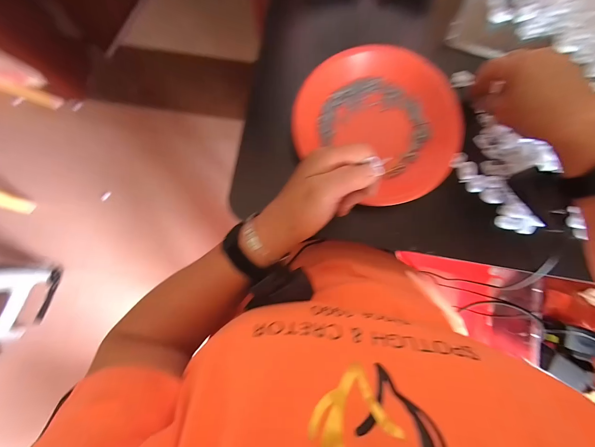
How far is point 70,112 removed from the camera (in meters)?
1.102

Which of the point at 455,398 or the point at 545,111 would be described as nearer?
the point at 455,398

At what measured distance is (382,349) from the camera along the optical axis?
189 millimetres

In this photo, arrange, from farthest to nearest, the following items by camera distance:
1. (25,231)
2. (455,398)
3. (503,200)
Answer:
(25,231) > (503,200) > (455,398)

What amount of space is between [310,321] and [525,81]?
1.003 ft

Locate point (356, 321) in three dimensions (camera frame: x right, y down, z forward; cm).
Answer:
(4.8, 7.9, 20.7)

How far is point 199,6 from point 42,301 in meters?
1.427

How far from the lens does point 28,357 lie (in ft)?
3.436

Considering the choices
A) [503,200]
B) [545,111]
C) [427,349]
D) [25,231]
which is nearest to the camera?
[427,349]

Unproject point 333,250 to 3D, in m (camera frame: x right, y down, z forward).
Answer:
(0.054, 0.041, 0.385)

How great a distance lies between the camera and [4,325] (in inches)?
36.87

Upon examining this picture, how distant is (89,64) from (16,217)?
0.686m

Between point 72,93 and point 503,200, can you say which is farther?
point 72,93

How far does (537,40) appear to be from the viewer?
337 millimetres

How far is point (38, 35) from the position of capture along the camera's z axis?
878 millimetres

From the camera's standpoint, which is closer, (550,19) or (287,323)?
(287,323)

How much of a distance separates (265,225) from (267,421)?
13.9 cm

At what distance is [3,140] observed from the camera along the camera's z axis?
110.4cm

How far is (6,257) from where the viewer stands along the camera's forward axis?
1021 mm

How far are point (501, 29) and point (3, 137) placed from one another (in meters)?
1.724

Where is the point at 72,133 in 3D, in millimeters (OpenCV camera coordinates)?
(-990, -397, 1122)

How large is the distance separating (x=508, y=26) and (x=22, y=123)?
1653 millimetres

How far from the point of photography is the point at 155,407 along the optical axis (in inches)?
6.89
